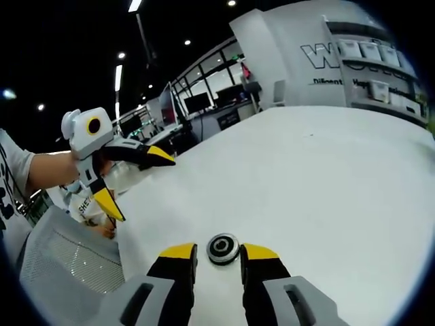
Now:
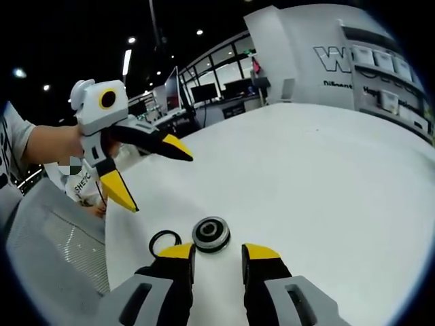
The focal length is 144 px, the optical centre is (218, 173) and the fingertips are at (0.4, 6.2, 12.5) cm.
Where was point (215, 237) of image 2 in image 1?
[227, 252]
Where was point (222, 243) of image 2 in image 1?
[234, 256]
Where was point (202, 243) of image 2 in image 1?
[216, 257]
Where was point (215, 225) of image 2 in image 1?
[227, 241]
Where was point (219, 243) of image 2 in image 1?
[230, 257]
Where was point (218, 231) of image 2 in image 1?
[229, 246]
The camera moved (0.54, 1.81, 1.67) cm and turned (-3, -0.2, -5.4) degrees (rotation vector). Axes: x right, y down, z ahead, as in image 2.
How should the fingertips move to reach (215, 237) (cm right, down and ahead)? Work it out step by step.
In image 1: (227, 252)
Lens distortion: too large to triangulate
Depth ≈ 13.9 cm
Right of the camera ≈ -0.4 cm
Down from the camera ≈ 6.7 cm
From the fingertips = (right, down, depth) − fingertips = (-0.4, 6.7, 13.9) − (0.4, 6.2, 12.5) = (-0.8, 0.5, 1.4) cm
Between the fingers? maybe
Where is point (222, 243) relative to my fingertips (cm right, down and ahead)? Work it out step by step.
In image 1: (234, 256)
Lens distortion: too large to triangulate
Depth ≈ 13.8 cm
Right of the camera ≈ 0.4 cm
Down from the camera ≈ 7.3 cm
From the fingertips = (right, down, depth) − fingertips = (0.4, 7.3, 13.8) − (0.4, 6.2, 12.5) = (0.0, 1.1, 1.3) cm
Between the fingers? maybe
